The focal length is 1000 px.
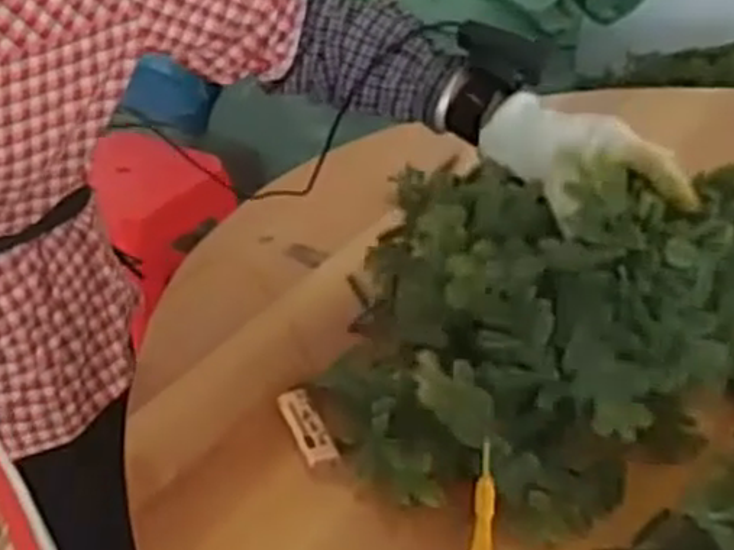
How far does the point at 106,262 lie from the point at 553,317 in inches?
14.55

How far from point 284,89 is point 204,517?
36.2 cm

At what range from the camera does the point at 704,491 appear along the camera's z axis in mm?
685

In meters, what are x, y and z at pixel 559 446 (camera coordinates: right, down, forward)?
(0.125, 0.113, 0.702)

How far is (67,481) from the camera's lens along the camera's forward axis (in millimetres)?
1173

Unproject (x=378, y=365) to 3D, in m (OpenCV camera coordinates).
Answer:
(0.007, 0.067, 0.762)

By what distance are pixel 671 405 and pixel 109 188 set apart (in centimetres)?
118.8

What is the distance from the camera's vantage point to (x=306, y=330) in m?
0.947

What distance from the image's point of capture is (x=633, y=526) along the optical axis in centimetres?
66.2

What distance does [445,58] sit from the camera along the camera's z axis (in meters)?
0.779

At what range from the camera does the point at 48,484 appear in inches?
45.78

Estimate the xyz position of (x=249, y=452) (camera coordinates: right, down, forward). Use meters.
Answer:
(-0.084, 0.127, 0.716)

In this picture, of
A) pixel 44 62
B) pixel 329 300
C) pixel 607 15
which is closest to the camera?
pixel 44 62

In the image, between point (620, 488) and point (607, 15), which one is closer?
point (620, 488)

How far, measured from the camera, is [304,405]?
0.753 meters

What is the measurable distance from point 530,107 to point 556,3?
109.2 centimetres

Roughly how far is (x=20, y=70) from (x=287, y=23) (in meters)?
0.231

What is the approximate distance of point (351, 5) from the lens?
0.789 metres

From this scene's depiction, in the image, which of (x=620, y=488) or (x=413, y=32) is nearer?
(x=620, y=488)

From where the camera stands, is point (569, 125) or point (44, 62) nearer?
point (44, 62)

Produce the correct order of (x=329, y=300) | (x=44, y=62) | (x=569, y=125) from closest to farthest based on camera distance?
(x=44, y=62) → (x=569, y=125) → (x=329, y=300)

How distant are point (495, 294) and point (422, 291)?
5.4 cm

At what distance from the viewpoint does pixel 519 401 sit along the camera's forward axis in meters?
0.707
